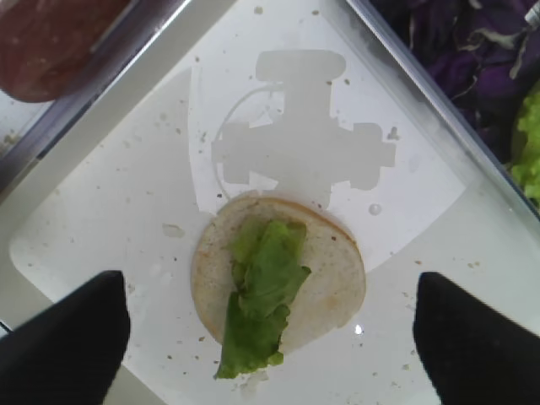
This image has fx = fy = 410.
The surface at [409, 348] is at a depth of nine inches.
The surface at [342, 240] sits eight inches from the camera.
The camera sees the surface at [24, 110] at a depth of eight inches.
